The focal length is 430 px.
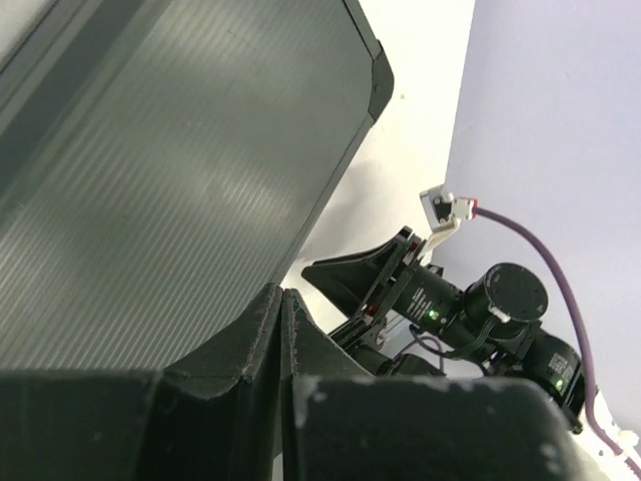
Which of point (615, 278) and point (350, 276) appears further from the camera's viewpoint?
point (615, 278)

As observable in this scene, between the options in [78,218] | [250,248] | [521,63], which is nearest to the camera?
[78,218]

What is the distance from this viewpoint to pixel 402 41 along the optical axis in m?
0.548

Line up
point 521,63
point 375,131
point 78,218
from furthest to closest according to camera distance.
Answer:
point 521,63, point 375,131, point 78,218

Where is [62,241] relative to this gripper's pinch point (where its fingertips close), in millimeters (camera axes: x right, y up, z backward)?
(-110, 19, -51)

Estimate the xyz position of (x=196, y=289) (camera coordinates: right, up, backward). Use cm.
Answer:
(-8.0, -3.2, -27.7)

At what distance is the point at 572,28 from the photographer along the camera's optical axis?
63.9cm

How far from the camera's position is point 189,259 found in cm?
26.5

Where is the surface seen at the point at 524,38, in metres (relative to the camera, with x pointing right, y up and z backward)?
(0.310, 0.308, -0.678)

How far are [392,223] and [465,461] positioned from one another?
66.0 centimetres

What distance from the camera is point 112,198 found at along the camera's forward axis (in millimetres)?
214

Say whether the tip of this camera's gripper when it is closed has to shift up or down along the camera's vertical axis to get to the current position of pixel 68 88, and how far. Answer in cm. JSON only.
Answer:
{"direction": "up", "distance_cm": 8.6}

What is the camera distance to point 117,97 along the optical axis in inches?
7.87

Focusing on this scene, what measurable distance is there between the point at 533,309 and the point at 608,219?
1.335 feet

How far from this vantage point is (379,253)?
45.1 cm

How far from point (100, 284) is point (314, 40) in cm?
20.3

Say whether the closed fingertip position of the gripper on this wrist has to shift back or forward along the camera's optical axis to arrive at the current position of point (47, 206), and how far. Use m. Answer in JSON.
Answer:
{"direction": "forward", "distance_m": 0.041}

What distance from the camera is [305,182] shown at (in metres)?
0.329

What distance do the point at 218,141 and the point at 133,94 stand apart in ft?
0.193

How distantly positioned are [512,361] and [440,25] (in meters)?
0.454

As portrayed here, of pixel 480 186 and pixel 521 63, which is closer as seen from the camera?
pixel 521 63

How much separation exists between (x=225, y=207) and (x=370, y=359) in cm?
46.3

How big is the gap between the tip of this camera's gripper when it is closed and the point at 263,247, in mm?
169

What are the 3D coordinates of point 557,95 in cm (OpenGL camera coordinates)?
(35.8, 21.9, -67.5)

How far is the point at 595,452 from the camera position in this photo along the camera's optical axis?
1.370ft

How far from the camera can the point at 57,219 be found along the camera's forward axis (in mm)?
195

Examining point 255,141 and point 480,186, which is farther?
point 480,186
